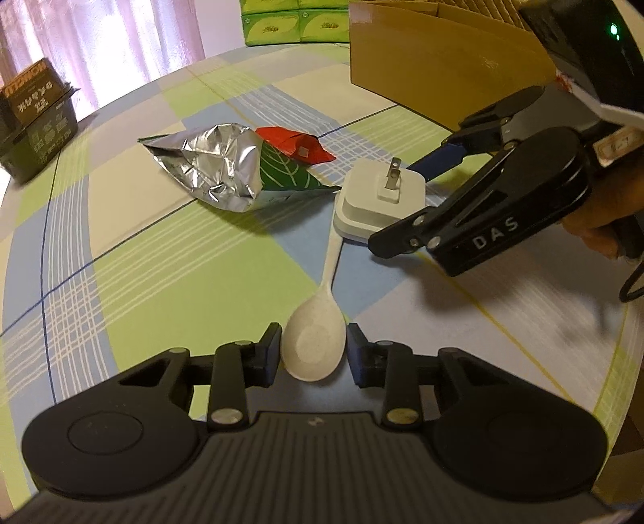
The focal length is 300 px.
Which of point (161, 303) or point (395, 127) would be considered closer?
point (161, 303)

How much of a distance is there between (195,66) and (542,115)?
25.00 inches

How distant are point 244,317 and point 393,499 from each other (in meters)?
0.158

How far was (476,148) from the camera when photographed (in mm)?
184

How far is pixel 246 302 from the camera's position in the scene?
191 millimetres

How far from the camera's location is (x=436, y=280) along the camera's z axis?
0.626 feet

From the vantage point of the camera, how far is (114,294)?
0.646 ft

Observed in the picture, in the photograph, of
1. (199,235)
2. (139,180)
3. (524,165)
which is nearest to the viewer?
(524,165)

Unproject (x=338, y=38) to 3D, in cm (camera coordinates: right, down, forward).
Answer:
(4.8, -46.6, 51.6)

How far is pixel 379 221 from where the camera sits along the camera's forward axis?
0.631 ft

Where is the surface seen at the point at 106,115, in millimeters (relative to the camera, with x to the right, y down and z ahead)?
(-391, -265, 412)

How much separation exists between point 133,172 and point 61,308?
0.174 metres

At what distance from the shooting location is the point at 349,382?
155mm

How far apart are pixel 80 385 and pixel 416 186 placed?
0.286m

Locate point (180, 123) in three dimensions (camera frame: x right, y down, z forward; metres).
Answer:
(-0.182, -0.181, 0.345)

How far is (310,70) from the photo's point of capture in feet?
1.394

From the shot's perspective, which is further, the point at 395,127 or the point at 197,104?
the point at 197,104

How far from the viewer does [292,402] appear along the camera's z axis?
0.151 meters

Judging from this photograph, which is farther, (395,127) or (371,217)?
(395,127)

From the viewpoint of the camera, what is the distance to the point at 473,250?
113 millimetres

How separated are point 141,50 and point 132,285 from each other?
54.70 inches

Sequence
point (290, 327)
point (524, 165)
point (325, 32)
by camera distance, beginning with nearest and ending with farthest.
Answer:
1. point (524, 165)
2. point (290, 327)
3. point (325, 32)

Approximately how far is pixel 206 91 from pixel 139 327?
15.19 inches
